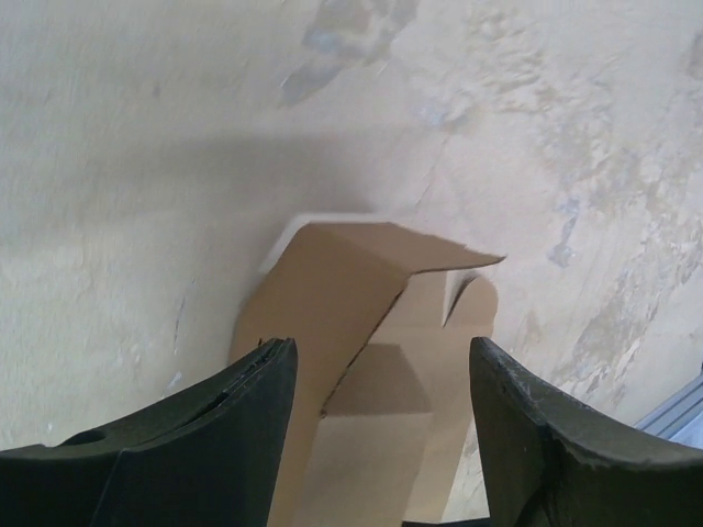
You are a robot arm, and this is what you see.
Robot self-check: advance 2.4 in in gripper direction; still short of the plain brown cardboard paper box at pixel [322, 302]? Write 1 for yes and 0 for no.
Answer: 0
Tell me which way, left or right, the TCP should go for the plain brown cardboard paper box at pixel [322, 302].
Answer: I'd say left.
